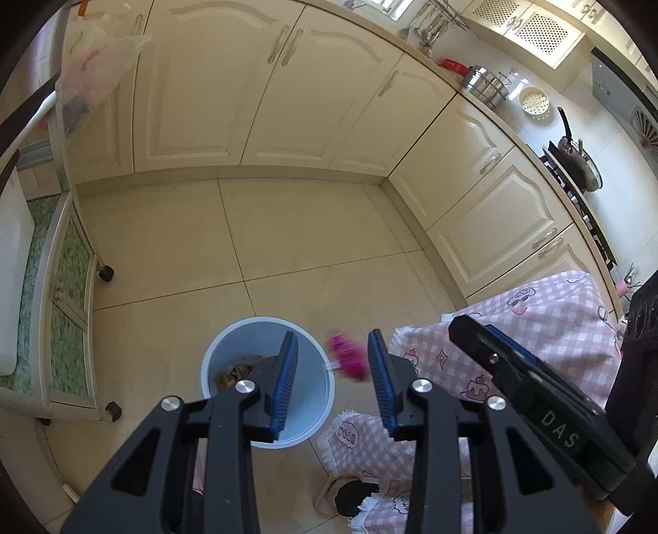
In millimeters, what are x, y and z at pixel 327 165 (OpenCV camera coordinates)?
(-20, -515, 1119)

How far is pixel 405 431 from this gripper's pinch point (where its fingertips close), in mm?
70

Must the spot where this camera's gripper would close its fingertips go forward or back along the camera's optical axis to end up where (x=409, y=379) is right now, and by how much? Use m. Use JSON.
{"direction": "back", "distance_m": 0.045}

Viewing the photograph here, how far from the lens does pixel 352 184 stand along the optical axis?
1321 millimetres

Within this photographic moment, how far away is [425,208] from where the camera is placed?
1.239 meters

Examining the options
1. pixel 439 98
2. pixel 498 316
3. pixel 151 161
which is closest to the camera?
pixel 498 316

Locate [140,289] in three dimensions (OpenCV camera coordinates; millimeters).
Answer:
(-557, 45, 584)

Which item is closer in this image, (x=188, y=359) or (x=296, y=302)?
(x=188, y=359)

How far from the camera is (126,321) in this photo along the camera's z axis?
0.521 metres

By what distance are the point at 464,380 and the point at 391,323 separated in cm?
62.9

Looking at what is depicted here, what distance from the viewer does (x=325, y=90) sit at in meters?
0.729

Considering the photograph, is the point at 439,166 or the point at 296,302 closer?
the point at 296,302

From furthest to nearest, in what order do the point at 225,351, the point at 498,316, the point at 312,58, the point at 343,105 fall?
the point at 343,105
the point at 312,58
the point at 225,351
the point at 498,316

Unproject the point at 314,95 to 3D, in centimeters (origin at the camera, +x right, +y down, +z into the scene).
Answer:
(-5.9, -63.9, 73.5)

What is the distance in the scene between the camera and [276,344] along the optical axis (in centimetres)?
53.7

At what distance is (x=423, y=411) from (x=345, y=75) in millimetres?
978

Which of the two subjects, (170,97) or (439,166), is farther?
(439,166)

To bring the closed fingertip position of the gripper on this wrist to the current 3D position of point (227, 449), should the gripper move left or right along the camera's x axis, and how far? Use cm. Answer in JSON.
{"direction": "left", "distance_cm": 2.7}

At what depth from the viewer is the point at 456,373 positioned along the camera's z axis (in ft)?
1.101

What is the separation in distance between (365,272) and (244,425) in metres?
0.980

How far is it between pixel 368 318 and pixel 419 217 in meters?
0.685

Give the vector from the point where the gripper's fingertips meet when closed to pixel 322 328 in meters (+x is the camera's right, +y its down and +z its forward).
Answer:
(-0.030, 0.141, 0.677)

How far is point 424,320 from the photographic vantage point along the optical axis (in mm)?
1042

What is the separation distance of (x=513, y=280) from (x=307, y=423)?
1012 mm

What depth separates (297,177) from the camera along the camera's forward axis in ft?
3.671

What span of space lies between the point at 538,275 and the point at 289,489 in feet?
3.870

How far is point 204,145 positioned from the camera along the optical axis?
0.733 metres
